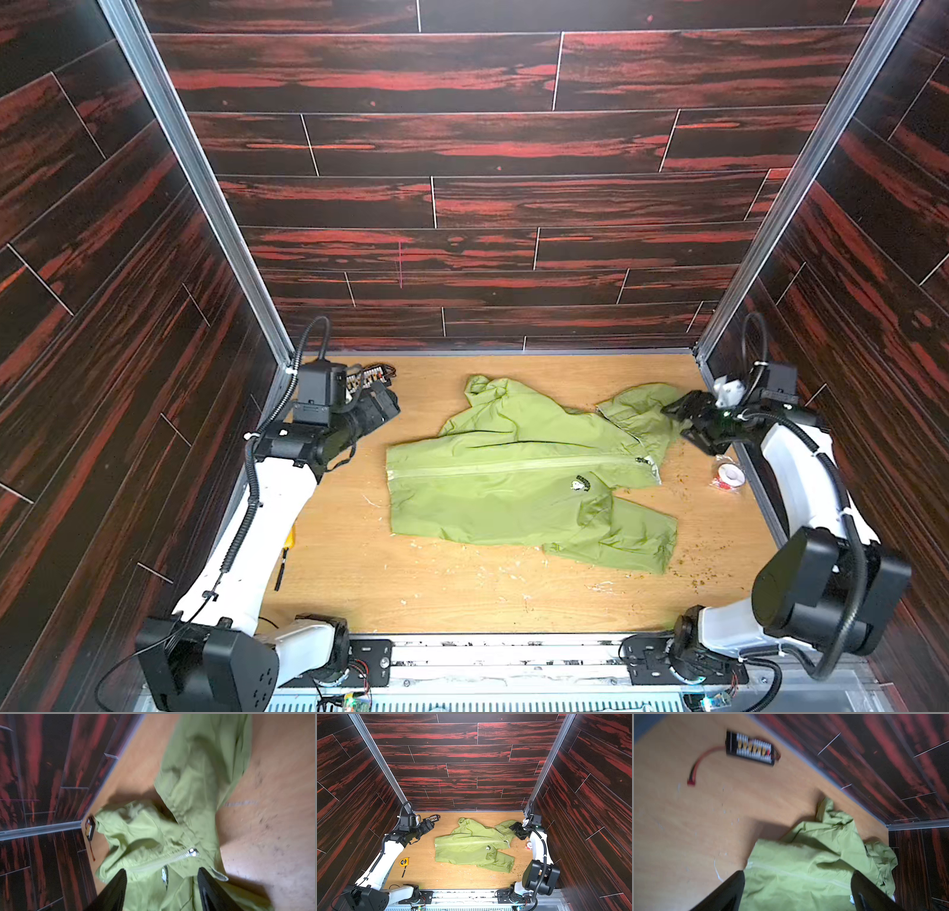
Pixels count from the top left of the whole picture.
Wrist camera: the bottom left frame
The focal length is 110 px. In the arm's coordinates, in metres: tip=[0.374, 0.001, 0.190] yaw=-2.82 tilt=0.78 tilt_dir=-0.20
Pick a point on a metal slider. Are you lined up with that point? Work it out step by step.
Metal slider: pixel (192, 851)
Spot straight below the gripper: (201, 840)
Gap right in the picture: about -0.019 m
Gap up in the picture: about -0.028 m
Picture right, in the arm's axes = (cos(yaw), sin(yaw)) = (cos(-2.82), sin(-2.82)) = (-0.949, -0.316)
Picture up, in the arm's axes = (-sin(yaw), cos(yaw)) = (0.316, -0.949)
Move = gap right * picture right + gap up * picture up = -0.019 * (-0.949, -0.316) + (-0.028) * (0.316, -0.949) = (0.009, 0.033) m
New position = tip + move = (0.374, 0.001) + (0.009, 0.033) = (0.383, 0.034) m
Distance to move = sqrt(0.009^2 + 0.033^2) = 0.034 m
Lined up (within 0.02 m)? 0.034 >= 0.02, so no
